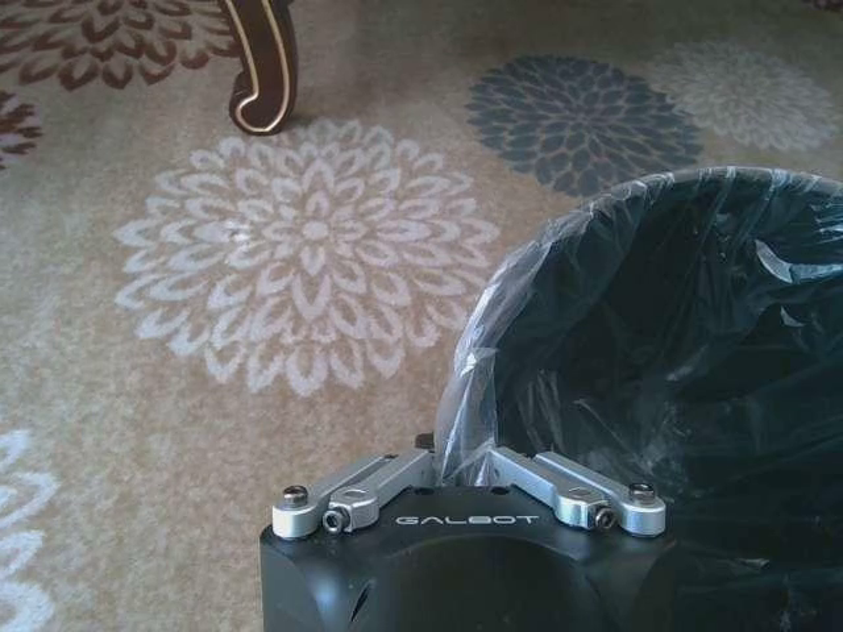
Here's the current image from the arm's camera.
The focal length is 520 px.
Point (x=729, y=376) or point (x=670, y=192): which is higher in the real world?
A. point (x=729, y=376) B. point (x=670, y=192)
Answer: B
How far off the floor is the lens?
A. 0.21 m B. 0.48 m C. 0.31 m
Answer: B
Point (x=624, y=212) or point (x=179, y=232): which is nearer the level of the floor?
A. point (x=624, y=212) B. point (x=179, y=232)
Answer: B
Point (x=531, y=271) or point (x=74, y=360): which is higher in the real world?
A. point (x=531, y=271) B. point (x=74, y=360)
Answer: A
